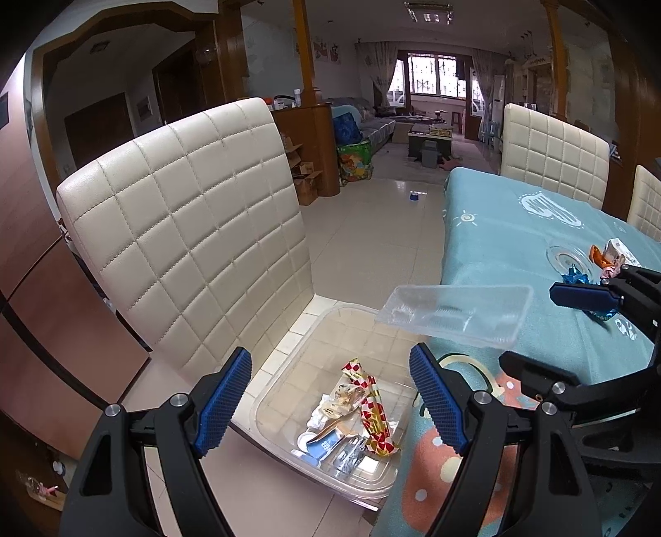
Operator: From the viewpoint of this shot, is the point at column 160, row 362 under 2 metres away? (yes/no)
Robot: Yes.
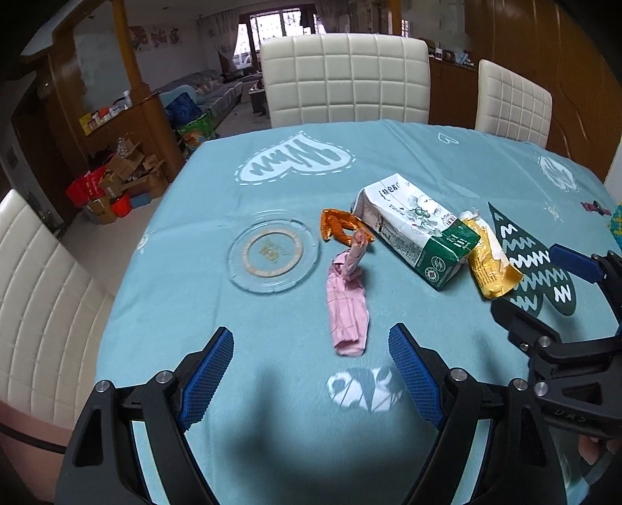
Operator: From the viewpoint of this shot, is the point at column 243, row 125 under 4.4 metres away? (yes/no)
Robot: Yes.
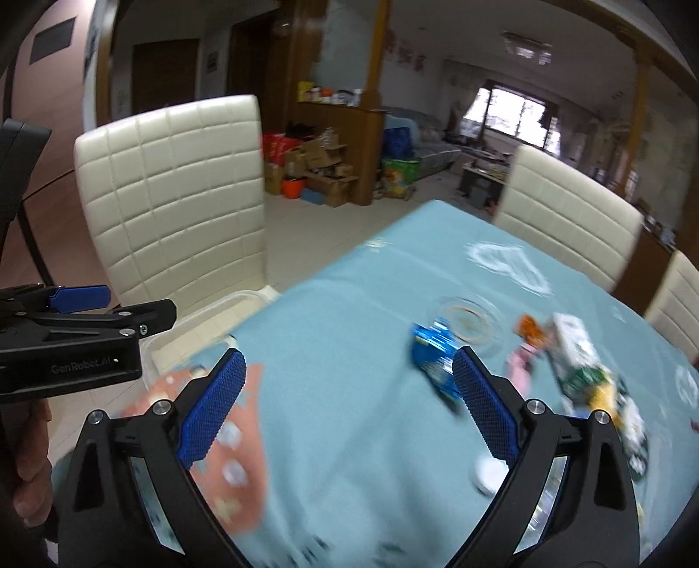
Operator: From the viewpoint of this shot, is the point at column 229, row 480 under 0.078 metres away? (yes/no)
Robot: No.
